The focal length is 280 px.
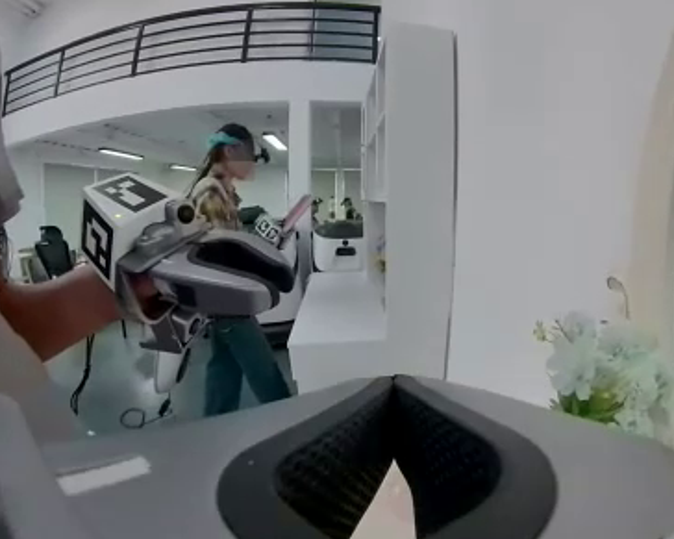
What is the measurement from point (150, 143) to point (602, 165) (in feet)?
18.093

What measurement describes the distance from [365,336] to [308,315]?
0.337 m

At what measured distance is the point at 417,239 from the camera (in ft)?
3.230

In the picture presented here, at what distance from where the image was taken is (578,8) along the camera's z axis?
21.7 centimetres

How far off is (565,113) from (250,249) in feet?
1.647

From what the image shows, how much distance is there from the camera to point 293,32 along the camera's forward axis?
261.8cm

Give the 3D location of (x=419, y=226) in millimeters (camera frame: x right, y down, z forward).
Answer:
(296, -153, 972)

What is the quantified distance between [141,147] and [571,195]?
5893 mm

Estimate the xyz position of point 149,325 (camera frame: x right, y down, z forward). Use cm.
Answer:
(-17.0, 5.2, 24.0)

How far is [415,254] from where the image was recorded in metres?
0.998

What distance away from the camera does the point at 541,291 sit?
1.435ft

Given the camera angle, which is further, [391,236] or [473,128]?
[391,236]

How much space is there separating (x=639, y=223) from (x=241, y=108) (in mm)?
3594

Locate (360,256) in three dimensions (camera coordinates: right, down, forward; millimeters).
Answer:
(190, -106, 2336)

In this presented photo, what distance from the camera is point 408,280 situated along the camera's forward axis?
3.359 feet

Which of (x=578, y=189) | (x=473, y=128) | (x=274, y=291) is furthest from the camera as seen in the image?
(x=473, y=128)

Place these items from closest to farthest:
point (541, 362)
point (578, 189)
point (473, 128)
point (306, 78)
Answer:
1. point (578, 189)
2. point (541, 362)
3. point (473, 128)
4. point (306, 78)

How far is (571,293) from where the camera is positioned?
353 millimetres

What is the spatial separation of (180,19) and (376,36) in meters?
2.536

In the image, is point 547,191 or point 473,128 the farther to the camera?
point 473,128

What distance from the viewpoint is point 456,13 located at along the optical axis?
0.690 meters

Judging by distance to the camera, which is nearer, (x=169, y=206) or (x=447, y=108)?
(x=169, y=206)

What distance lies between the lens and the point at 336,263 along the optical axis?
2375 millimetres
